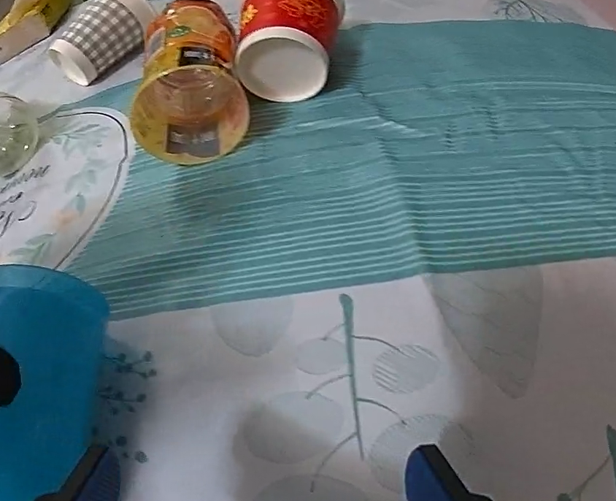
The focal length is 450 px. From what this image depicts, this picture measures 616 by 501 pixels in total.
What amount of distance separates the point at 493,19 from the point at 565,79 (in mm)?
93

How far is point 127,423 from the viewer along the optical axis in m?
0.17

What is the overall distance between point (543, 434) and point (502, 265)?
0.239 feet

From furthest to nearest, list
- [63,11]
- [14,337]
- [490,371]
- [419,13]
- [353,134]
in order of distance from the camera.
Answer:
[63,11] > [419,13] > [353,134] > [490,371] > [14,337]

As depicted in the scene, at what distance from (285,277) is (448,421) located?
91mm

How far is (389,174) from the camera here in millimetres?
217

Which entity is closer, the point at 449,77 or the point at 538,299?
the point at 538,299

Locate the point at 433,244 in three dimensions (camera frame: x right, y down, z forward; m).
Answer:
(0.055, -0.004, 0.191)

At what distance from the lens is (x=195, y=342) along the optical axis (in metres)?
0.18

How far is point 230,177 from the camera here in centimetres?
23.8

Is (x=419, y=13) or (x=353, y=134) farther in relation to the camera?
(x=419, y=13)

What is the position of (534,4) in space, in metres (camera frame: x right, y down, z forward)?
(0.207, -0.232, 0.324)

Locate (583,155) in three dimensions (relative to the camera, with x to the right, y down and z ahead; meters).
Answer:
(0.152, -0.059, 0.211)

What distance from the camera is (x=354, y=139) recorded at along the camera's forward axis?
23.8 centimetres

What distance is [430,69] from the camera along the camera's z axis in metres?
0.27

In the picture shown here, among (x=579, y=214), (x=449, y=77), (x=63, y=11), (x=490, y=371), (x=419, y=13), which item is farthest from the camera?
(x=63, y=11)

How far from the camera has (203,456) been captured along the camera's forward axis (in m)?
0.15

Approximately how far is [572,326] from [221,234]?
16.4 centimetres

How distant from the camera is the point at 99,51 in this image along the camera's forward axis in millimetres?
330

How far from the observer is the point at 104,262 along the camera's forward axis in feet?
0.71

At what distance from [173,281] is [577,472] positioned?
7.53 inches

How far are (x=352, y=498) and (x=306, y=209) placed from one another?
0.429ft

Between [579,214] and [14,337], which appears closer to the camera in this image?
[14,337]
